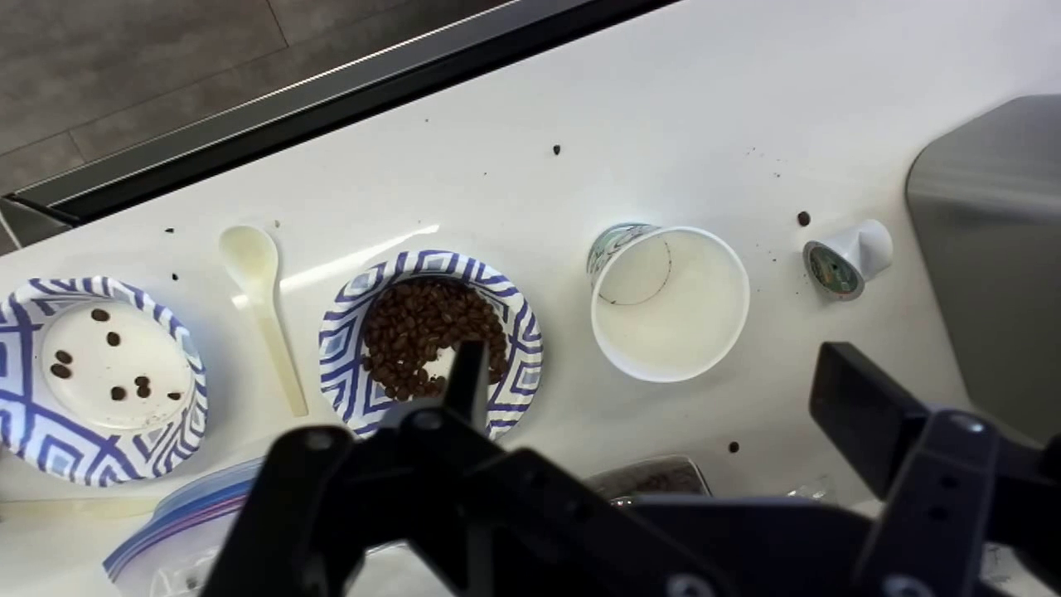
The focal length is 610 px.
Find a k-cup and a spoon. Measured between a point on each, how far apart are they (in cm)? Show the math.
K-cup: at (850, 254), depth ≈ 40.7 cm
Spoon: at (269, 323), depth ≈ 42.4 cm
Offset in the image plane ≈ 39.8 cm
Depth offset = 42.4 − 40.7 = 1.7 cm
Total distance = √(offset in the image plane² + depth offset²) = √(39.8² + 1.7²) = 39.8 cm
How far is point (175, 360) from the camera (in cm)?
42.0
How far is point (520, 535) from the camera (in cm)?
8.5
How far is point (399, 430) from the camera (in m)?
0.113
